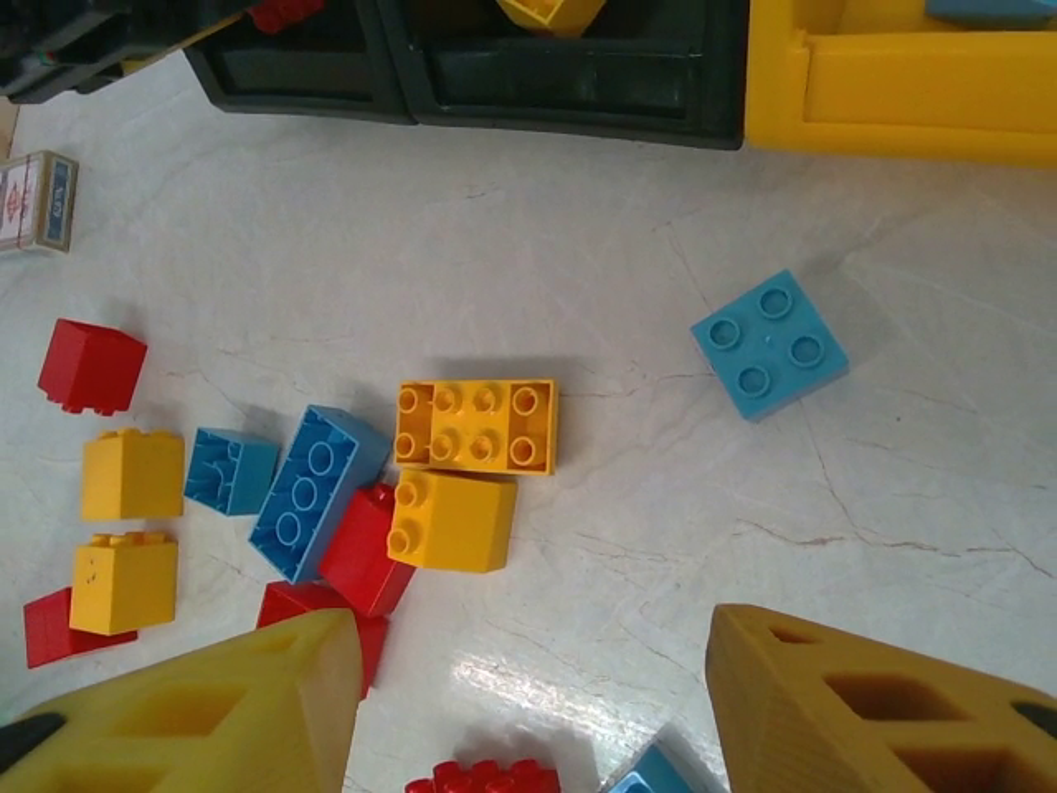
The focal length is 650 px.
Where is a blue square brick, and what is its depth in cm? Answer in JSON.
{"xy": [770, 342], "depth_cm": 18.1}
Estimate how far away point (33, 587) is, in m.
0.377
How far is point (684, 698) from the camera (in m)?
0.201
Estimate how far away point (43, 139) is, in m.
0.426
